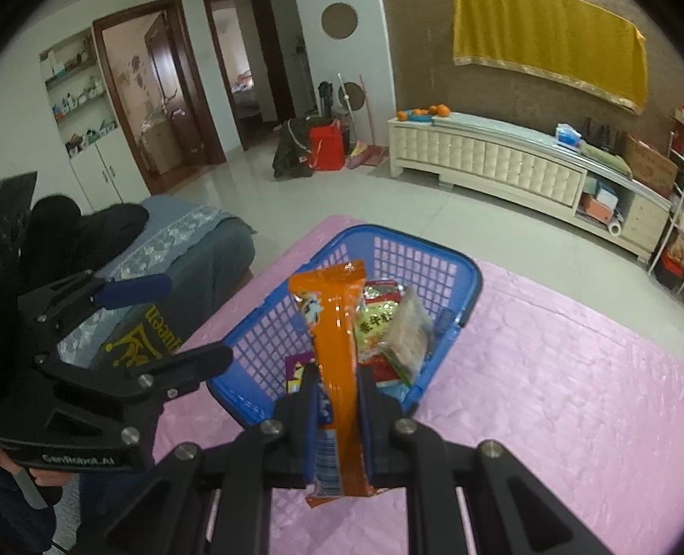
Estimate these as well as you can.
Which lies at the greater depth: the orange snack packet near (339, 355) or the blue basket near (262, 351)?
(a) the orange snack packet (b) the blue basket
b
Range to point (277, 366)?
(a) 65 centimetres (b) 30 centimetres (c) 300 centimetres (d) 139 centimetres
b
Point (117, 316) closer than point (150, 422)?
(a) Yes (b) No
b
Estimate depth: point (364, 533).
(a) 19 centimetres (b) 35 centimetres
a
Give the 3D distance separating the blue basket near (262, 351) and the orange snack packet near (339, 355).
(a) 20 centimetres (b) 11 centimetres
a
